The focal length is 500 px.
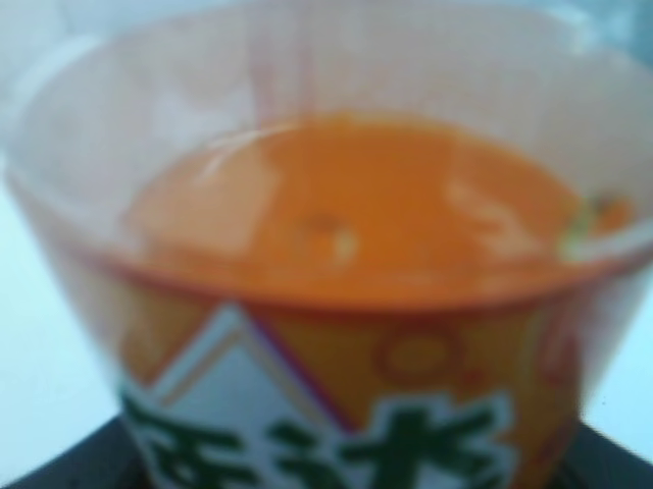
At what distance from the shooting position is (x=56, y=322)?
0.223 meters

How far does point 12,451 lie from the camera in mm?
184

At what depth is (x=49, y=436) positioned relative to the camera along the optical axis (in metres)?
0.188

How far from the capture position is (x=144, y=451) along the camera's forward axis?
0.076m

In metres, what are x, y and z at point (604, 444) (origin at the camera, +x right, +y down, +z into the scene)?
(0.042, 0.033, 0.076)

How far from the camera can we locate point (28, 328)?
0.223 m

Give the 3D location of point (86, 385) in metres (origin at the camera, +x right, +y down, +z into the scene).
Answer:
(-0.094, 0.062, 0.199)

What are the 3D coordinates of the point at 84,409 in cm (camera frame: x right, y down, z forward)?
(-9.2, 6.9, 19.3)

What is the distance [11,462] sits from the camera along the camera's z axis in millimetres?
181

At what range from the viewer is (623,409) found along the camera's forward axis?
0.179 m

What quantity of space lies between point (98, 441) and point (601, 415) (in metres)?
0.168

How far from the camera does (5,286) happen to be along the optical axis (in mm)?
244

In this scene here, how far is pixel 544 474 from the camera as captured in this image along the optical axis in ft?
0.239
